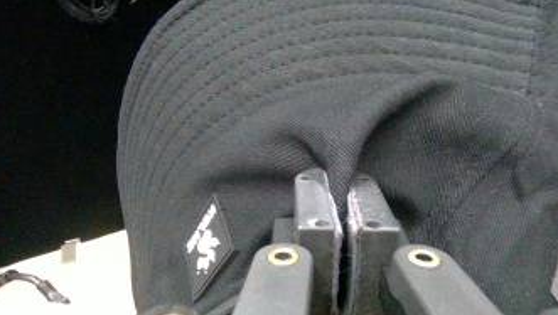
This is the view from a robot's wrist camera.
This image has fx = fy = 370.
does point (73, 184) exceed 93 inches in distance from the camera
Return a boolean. false
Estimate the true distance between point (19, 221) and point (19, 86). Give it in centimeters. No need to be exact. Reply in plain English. The segment joining point (19, 221) and point (19, 86) has a length of 42 centimeters.
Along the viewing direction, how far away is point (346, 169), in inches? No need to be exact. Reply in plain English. From where the picture was taken, point (346, 169) is about 4 inches away.
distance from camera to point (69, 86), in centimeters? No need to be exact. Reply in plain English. In this image, the depth of point (69, 86) is roughly 103 centimeters.
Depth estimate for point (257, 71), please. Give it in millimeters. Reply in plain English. Point (257, 71) lies at roughly 134 millimeters from the camera.
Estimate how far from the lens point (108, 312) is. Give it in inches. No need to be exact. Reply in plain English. From the lens, point (108, 312) is about 18 inches away.
